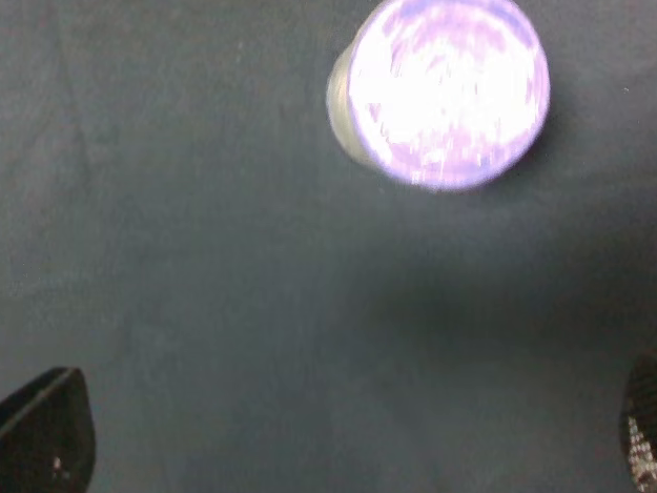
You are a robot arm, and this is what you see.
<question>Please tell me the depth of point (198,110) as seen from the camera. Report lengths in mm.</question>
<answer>309 mm</answer>
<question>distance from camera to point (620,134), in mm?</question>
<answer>328 mm</answer>
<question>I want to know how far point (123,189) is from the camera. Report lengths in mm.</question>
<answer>312 mm</answer>
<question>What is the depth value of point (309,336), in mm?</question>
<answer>332 mm</answer>
